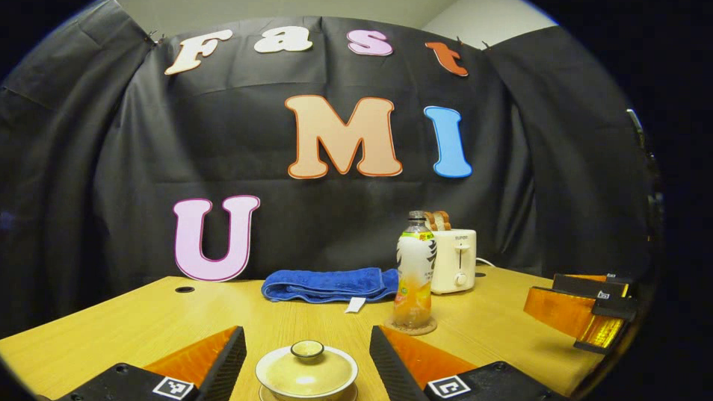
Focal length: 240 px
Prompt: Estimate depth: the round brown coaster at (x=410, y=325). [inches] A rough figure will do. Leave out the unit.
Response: 12

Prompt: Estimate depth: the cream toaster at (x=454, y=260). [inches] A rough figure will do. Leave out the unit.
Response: 19

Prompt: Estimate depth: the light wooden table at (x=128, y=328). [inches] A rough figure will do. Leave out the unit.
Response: 7

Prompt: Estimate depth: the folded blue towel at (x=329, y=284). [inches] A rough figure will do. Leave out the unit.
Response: 20

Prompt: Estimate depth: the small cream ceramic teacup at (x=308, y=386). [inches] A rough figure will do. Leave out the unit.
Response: 4

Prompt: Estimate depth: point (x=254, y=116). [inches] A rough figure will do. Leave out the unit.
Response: 25

